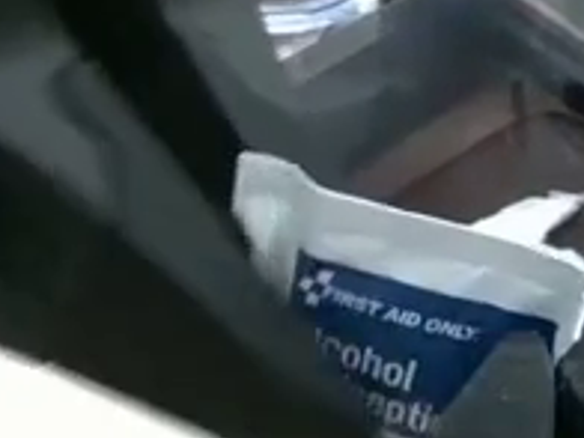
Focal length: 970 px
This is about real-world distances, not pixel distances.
(1) How much distance lies between point 558,394 and point 141,31, point to point?
Solution: Estimated: 2.6 in.
(2) Point 403,46 is how far from point 251,64?
Solution: ~9.8 in
(3) Depth estimate for point 335,144, please.
Solution: The depth is 14.9 in.
(4) How far off is point 335,144 from point 379,126?
Solution: Around 0.8 in, point to point.
(5) Range to point 403,46?
Solution: Close to 14.3 in.
(6) Checking: how far is point 379,126 from my camera right now?
Solution: Its depth is about 15.2 in.
(7) Can you see whether point 251,64 or point 561,341 is farther from the camera?
Solution: Point 251,64 is deeper.
(8) What's the distance to point 558,394 from the camera position?
Solution: Estimated at 3.4 in.
